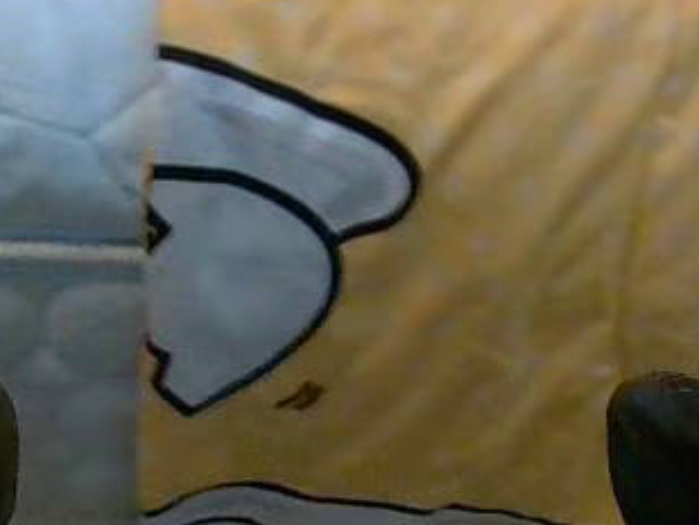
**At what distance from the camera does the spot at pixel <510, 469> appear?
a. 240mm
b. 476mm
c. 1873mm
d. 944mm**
b

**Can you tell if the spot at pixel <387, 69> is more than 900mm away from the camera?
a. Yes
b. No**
b

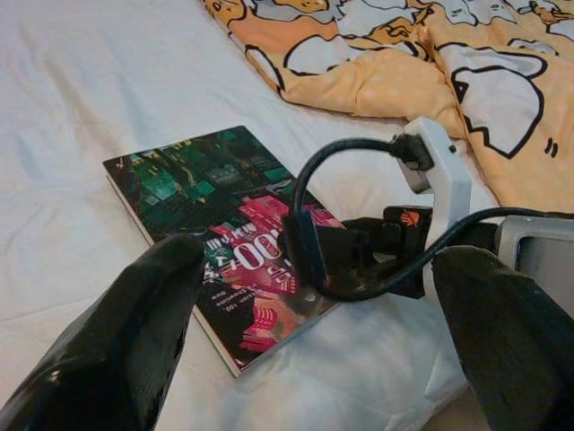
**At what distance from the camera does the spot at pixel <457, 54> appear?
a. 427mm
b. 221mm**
a

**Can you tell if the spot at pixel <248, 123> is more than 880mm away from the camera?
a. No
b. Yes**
a

